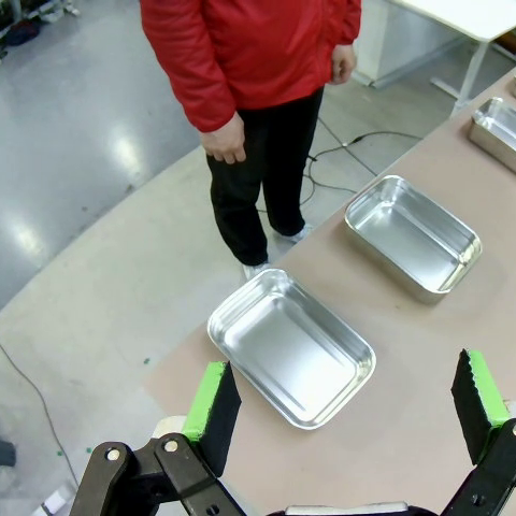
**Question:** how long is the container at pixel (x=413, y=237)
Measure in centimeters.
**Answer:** Around 19.0 cm long.

